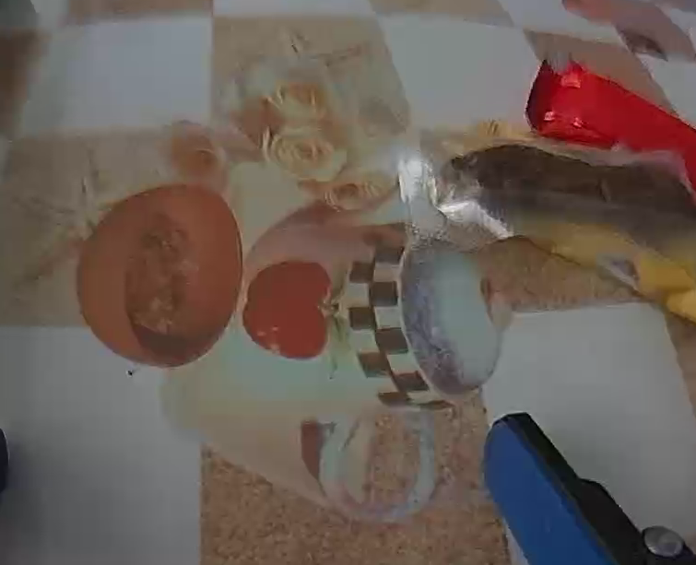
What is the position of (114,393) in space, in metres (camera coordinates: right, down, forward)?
(-0.050, 0.025, 0.114)

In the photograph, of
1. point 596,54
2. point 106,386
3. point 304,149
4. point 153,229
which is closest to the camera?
point 106,386

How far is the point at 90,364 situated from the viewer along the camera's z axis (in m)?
0.12

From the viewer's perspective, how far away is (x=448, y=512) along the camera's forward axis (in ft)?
0.36

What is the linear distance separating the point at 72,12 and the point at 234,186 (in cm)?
12.2

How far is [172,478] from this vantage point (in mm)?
106

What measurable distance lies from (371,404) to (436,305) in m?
0.03

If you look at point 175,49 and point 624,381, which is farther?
point 175,49

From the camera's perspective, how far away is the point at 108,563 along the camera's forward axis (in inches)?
3.69

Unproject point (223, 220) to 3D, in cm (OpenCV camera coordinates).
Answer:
(-3.2, -1.6, 14.4)

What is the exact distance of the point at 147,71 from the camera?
174 mm

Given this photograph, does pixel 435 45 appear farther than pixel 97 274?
Yes

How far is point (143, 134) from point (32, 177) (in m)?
0.04

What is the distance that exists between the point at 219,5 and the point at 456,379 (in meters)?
0.17

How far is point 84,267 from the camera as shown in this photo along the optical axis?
0.13 meters

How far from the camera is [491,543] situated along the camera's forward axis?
10.8cm

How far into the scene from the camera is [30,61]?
171mm

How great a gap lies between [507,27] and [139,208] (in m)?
0.17

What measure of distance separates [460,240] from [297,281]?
0.05m

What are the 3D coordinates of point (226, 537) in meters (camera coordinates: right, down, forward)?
(-0.022, 0.050, 0.101)

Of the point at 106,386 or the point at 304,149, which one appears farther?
the point at 304,149

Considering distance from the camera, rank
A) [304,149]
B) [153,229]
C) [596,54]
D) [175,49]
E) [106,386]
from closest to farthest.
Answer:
1. [106,386]
2. [153,229]
3. [304,149]
4. [175,49]
5. [596,54]

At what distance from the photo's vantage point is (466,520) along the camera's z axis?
110mm
